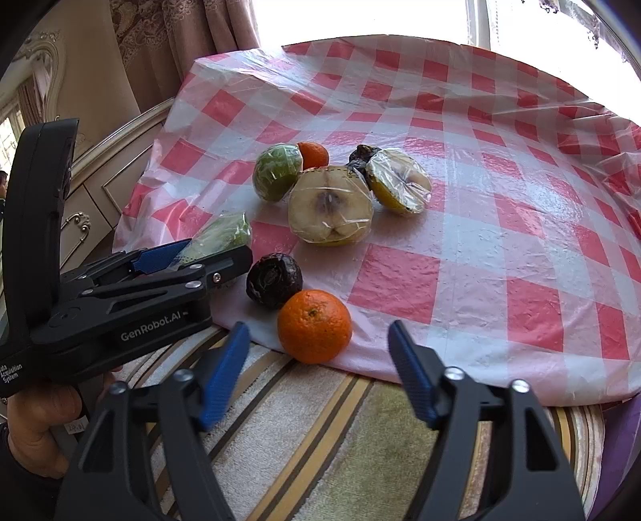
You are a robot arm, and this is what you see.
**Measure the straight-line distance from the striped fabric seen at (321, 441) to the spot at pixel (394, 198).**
6.6 in

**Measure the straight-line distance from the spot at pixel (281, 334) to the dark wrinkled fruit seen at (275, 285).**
1.3 in

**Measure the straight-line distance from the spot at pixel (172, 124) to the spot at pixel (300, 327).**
15.0 in

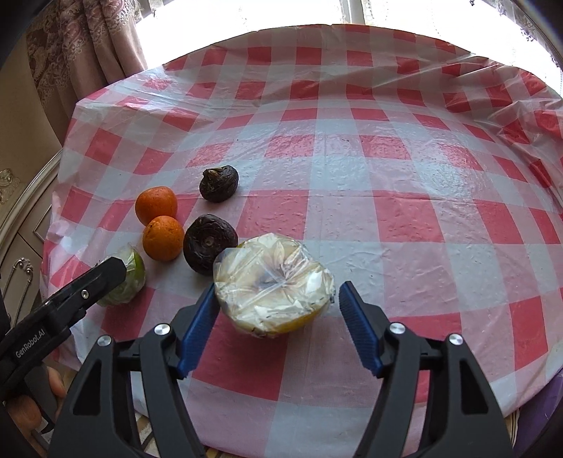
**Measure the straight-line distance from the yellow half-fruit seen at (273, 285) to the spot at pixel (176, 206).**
5.4 in

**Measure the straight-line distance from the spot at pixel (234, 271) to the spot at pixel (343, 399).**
3.7 in

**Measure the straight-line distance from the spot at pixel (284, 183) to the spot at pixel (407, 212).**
4.5 in

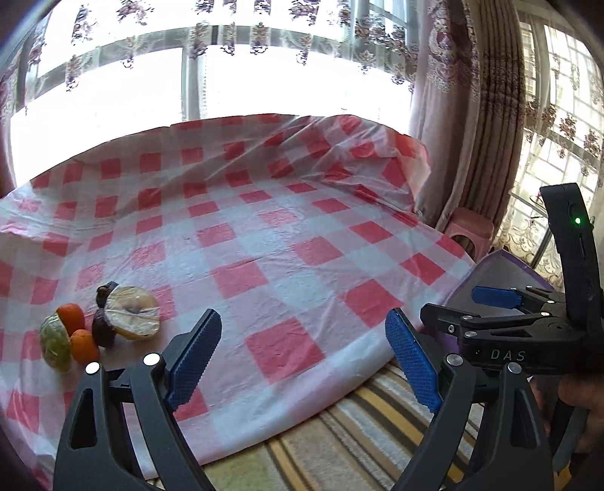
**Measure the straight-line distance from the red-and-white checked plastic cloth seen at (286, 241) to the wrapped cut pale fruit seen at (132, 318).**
9.1 in

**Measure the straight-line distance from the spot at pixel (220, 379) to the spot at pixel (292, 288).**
5.1 in

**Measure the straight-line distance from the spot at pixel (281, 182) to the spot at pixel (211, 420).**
20.1 in

